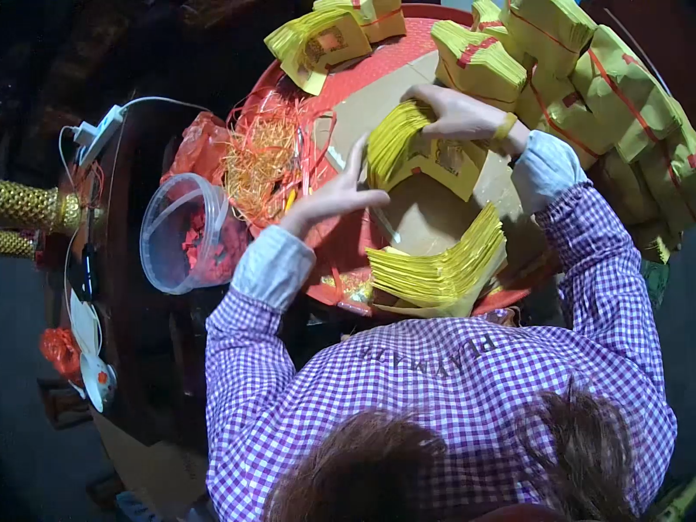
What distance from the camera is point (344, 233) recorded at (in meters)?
0.468

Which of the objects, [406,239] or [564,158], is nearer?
[564,158]

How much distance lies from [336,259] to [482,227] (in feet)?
0.854

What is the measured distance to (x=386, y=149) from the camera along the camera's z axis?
32.4 centimetres

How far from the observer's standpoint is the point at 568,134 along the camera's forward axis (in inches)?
11.43

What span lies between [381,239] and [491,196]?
20.3 centimetres

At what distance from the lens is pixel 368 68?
0.484 meters

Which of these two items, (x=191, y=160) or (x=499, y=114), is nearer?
(x=499, y=114)

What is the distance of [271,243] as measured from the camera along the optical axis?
13.73 inches

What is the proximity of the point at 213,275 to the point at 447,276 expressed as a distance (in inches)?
18.88

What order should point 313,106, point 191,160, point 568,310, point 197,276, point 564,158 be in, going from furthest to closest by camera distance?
point 313,106 > point 191,160 > point 197,276 > point 568,310 > point 564,158

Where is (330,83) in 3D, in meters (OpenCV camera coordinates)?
(-0.043, -0.397, 0.506)

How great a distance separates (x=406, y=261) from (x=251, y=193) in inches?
13.17

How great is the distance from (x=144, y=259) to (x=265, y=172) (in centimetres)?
31.5

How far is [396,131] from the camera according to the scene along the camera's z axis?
31.9cm

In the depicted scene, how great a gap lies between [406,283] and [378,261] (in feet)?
0.137

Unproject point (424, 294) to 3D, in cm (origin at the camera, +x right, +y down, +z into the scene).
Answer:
(8.6, 3.8, 29.4)

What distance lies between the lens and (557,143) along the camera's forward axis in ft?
0.730

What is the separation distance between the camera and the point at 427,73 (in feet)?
1.444

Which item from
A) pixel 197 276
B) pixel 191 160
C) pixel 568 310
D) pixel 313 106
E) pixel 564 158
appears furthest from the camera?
pixel 313 106

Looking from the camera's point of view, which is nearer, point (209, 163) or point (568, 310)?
point (568, 310)

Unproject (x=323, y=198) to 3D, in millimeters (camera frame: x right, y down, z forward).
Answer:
(-34, -84, 353)

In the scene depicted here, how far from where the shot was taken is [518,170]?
24.9 centimetres
